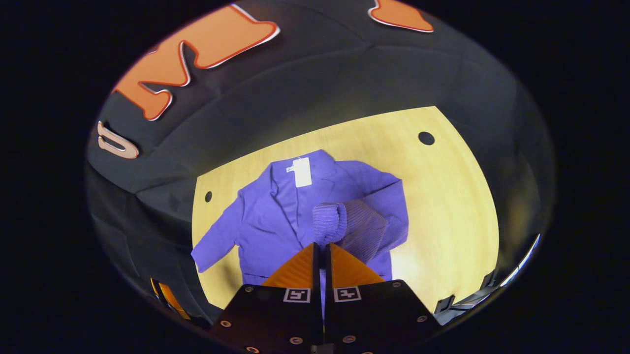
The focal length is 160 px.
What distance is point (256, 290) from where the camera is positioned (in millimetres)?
62

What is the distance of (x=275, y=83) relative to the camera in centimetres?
24.9

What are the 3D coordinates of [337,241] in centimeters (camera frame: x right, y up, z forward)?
(2.2, -6.8, 14.8)

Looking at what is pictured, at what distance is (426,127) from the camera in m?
0.388

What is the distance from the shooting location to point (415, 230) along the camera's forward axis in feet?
0.975

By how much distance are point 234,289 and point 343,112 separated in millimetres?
754

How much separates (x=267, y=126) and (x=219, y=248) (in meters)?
0.507

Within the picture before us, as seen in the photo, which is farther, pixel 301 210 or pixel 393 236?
pixel 301 210

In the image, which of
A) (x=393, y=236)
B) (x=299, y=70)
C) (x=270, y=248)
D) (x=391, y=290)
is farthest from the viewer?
(x=270, y=248)

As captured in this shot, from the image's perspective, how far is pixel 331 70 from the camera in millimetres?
237

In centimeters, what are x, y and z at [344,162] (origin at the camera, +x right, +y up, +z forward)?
(7.6, 5.8, 41.8)

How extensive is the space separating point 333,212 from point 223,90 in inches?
12.58

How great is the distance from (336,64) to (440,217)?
1.458 feet

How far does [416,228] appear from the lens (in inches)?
11.73

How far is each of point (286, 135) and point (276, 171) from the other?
0.137 m

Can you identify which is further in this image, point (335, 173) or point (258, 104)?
point (335, 173)

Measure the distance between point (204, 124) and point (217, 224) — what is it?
40.5 centimetres

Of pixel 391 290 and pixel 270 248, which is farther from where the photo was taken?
pixel 270 248

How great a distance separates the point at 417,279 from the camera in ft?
0.785

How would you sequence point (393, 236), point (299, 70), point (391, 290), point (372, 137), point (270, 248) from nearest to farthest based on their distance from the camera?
point (391, 290), point (299, 70), point (393, 236), point (270, 248), point (372, 137)

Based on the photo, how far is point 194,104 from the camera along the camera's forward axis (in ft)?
0.732

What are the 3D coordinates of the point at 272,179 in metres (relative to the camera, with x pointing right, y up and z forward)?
(-0.132, 0.008, 0.464)

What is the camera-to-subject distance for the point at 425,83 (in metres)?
0.265
